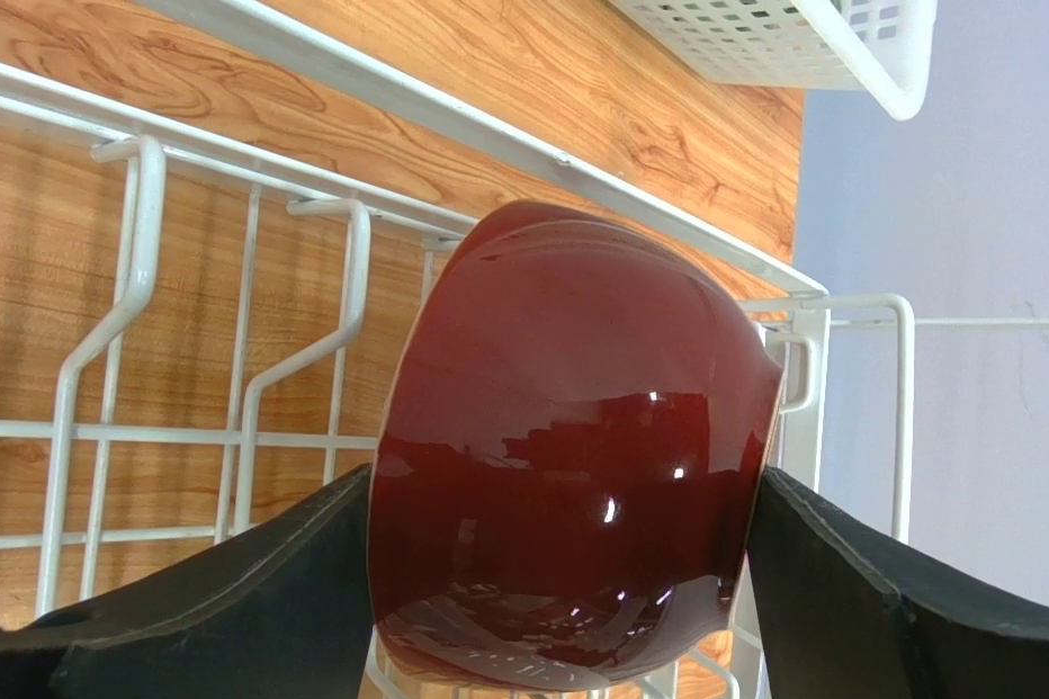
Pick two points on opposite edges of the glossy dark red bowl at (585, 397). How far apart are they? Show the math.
Real size: about 6.8 cm
Opposite edges: (386, 419), (752, 501)
Size in pixels = sqrt((752 - 386)^2 + (501 - 419)^2) = 375 px
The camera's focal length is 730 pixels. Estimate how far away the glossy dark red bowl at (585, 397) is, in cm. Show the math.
Depth = focal length * real size / size in pixels = 730 * 6.8 / 375 = 13.2 cm
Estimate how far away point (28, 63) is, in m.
0.176
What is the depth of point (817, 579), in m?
0.101
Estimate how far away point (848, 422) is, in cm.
52.2
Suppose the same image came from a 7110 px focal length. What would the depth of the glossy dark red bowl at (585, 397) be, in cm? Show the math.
Depth = focal length * real size / size in pixels = 7110 * 6.8 / 375 = 128.9 cm
